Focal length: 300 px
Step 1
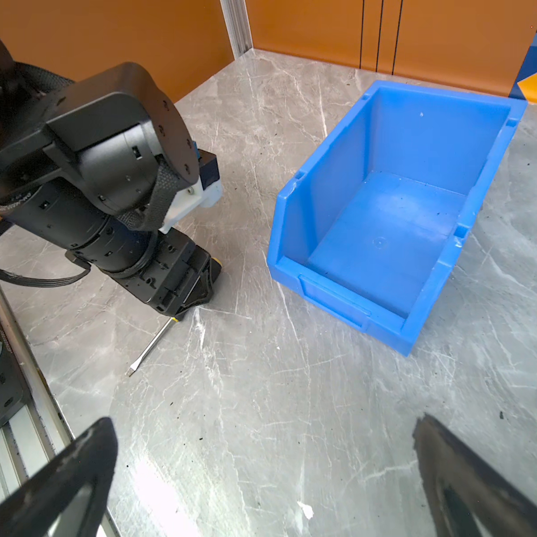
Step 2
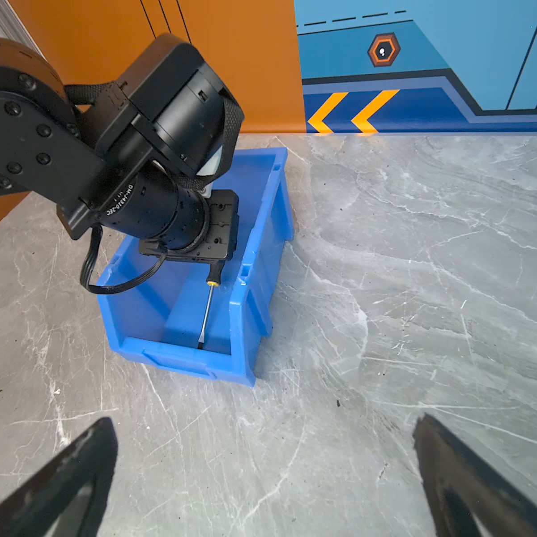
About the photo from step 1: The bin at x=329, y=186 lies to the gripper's right.
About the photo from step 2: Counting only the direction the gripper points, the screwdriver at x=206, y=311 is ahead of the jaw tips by 24.1 centimeters.
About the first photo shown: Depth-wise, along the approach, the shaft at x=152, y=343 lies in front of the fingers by 21.1 centimeters.
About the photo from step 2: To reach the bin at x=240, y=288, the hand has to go left.
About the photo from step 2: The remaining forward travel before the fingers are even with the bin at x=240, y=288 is 15.4 centimeters.
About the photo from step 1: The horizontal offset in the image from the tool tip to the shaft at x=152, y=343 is 12.8 centimeters left.
